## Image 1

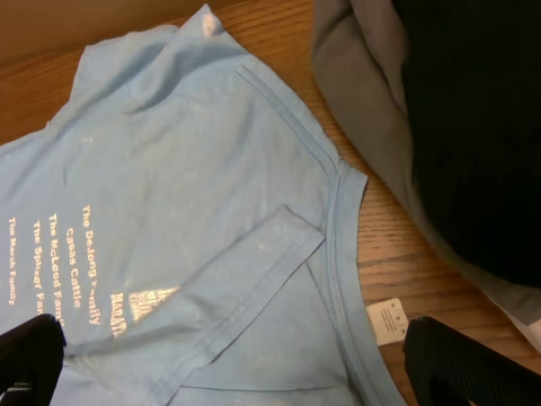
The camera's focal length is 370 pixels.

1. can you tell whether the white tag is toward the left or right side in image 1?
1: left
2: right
2
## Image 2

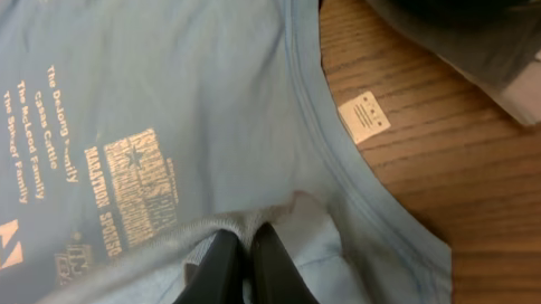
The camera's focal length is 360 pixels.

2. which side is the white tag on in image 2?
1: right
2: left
1
